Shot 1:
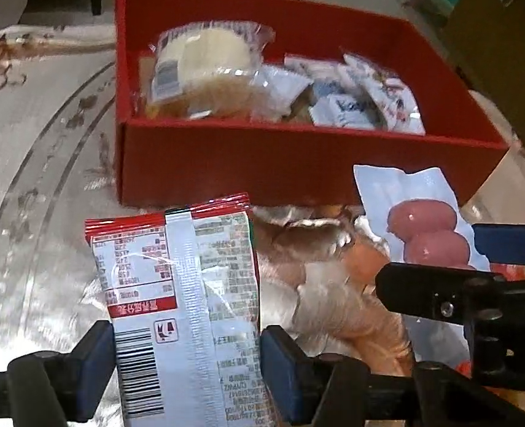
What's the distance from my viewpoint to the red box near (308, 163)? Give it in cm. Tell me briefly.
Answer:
27.9 centimetres, roughly.
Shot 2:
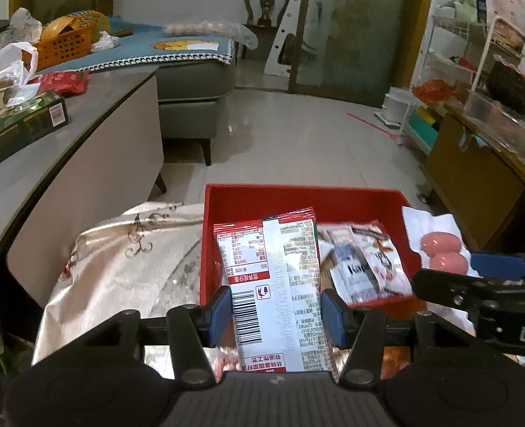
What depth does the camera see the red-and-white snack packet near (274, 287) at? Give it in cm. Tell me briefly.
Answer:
Somewhere near 14.8 centimetres.
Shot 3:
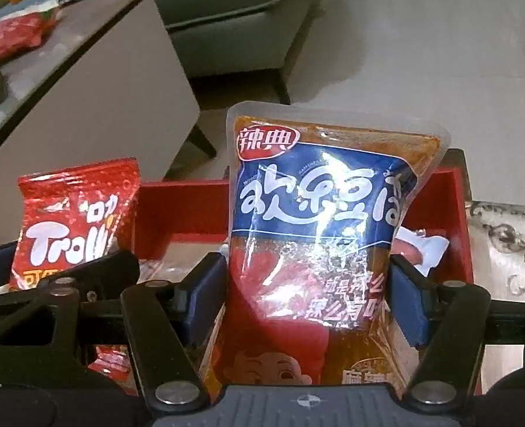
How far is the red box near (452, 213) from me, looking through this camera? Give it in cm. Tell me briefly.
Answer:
About 28.4 centimetres from the camera.
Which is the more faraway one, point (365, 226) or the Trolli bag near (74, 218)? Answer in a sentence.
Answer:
That would be the Trolli bag near (74, 218).
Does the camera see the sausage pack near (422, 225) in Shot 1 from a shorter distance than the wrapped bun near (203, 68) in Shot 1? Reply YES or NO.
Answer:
YES
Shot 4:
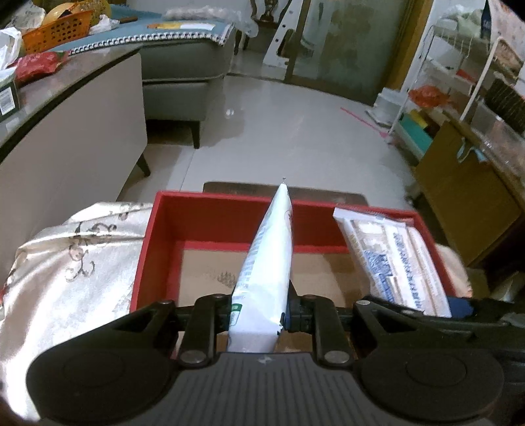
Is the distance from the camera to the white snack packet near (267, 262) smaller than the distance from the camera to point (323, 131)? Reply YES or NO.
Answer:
YES
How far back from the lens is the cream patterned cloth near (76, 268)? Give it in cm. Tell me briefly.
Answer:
Approximately 19.6 centimetres.
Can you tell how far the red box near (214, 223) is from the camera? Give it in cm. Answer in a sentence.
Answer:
The red box near (214, 223) sits about 22.7 centimetres away.
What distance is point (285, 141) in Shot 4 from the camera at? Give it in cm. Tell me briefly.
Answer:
93.5 centimetres from the camera.
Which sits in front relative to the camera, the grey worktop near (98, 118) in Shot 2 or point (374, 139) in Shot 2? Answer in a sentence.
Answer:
The grey worktop near (98, 118) in Shot 2 is closest.
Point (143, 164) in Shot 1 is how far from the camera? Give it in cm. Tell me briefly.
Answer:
24.7 centimetres.
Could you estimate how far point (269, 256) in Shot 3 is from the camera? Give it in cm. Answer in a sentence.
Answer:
The depth is 13.5 centimetres.
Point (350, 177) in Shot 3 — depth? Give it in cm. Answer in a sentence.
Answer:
Point (350, 177) in Shot 3 sits about 13.4 centimetres away.
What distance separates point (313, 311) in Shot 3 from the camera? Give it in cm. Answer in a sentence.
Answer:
Its depth is about 12.6 centimetres.
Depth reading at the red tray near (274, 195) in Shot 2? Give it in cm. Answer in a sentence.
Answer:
The depth is 36.5 centimetres.
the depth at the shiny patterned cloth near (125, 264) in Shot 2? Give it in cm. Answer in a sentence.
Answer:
That's 32.0 centimetres.
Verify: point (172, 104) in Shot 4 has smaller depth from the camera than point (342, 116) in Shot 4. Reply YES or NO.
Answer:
YES
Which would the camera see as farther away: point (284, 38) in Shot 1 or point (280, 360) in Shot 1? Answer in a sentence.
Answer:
Point (284, 38) in Shot 1 is farther.
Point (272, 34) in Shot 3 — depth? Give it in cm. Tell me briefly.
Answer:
Estimated at 82.0 centimetres.
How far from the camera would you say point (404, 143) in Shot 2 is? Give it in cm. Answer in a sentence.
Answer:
I'd say 130.0 centimetres.
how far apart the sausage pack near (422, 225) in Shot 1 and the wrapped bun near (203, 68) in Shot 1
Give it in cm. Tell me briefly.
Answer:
Approximately 14.4 centimetres.
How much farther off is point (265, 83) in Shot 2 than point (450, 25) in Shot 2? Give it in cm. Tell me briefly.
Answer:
Close to 110.6 centimetres.
